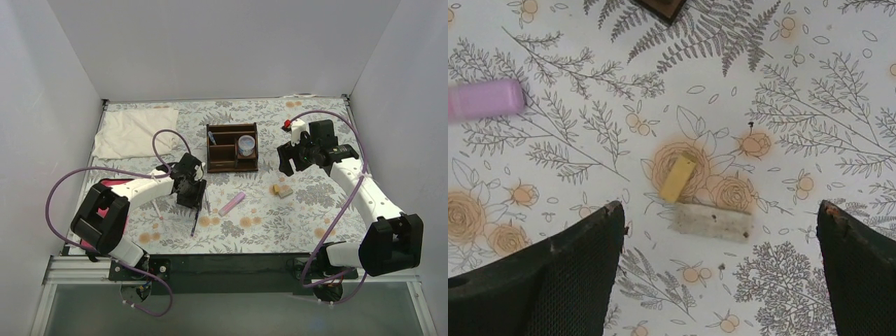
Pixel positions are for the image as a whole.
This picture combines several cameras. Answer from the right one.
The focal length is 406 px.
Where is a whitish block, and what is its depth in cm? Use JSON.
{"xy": [714, 221], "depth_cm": 27.9}
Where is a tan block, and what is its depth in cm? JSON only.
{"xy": [679, 176], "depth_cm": 26.5}
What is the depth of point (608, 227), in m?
0.13
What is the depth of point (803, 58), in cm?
27.2
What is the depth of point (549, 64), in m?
0.28
